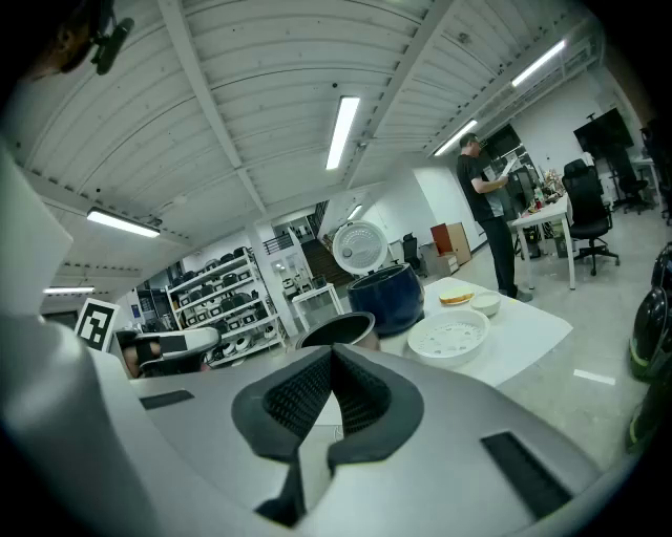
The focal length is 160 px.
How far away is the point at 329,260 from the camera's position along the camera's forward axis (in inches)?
244.49

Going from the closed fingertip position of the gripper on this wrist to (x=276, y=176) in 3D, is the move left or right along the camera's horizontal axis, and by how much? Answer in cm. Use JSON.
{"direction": "left", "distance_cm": 98.6}

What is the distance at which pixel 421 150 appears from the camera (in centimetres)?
306.1

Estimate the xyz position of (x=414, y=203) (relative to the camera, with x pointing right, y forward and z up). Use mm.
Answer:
(1881, 3318, 1425)

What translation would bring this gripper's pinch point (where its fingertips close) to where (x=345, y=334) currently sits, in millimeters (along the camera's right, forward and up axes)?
(49, 395, -177)

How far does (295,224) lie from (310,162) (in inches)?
162.16

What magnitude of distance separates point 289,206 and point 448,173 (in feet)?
13.383

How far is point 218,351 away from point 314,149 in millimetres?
4118

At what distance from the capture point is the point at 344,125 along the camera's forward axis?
4.655 ft

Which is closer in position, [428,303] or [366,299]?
[366,299]

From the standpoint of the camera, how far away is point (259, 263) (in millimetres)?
3156

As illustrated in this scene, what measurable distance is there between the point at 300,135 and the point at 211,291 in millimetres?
3162

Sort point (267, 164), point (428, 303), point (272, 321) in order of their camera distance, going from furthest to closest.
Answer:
point (272, 321) → point (267, 164) → point (428, 303)

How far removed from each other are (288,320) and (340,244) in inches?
112.32

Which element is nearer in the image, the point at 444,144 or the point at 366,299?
the point at 366,299

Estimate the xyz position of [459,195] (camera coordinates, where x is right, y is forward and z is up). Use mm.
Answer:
(3161, 3171, 1748)

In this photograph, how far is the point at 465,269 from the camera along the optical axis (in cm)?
254.1

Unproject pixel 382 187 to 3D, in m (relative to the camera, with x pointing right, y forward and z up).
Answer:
(1.380, 4.060, 2.181)

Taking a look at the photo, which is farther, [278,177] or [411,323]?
[278,177]

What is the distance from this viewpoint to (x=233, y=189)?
2254mm

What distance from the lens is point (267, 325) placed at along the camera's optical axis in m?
2.865

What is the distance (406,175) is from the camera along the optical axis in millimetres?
3156

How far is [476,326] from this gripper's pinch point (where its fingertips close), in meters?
0.480

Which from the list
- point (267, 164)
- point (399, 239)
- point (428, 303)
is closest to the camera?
point (428, 303)

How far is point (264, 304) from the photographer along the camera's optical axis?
2.655 m

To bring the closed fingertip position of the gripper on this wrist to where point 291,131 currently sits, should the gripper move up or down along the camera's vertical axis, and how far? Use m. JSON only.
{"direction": "up", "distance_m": 1.791}

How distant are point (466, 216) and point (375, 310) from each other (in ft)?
14.207
